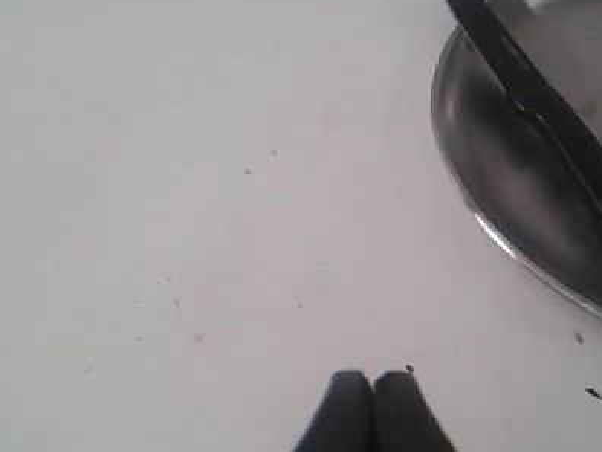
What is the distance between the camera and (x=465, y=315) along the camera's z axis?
25.0 centimetres

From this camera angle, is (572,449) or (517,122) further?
(517,122)

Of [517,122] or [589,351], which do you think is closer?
[589,351]

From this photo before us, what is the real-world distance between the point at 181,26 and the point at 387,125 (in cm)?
13.4

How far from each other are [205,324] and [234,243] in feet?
0.121

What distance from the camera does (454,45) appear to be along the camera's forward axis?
1.143 feet

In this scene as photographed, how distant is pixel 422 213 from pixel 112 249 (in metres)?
0.117

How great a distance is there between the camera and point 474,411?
225mm

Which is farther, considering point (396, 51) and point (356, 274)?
point (396, 51)

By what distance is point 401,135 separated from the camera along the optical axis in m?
0.317

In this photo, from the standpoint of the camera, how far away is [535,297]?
25.2 centimetres

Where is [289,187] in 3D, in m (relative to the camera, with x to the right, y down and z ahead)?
(-0.004, -0.016, 0.301)

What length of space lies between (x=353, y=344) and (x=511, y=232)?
0.072 m

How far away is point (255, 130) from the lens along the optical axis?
32.8 cm

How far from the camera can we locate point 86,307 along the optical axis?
10.56 inches

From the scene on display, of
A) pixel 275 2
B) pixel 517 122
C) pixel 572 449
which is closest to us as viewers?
pixel 572 449

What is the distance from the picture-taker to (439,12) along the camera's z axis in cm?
38.1

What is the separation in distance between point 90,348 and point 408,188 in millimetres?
130

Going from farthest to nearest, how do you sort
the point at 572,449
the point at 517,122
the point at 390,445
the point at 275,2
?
the point at 275,2
the point at 517,122
the point at 572,449
the point at 390,445

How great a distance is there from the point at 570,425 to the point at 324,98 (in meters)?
0.182

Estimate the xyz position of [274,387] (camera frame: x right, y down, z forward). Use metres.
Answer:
(-0.008, 0.051, 0.238)

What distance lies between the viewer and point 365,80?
0.347m

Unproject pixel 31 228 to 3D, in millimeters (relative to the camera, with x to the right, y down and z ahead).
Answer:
(-102, 1, 299)
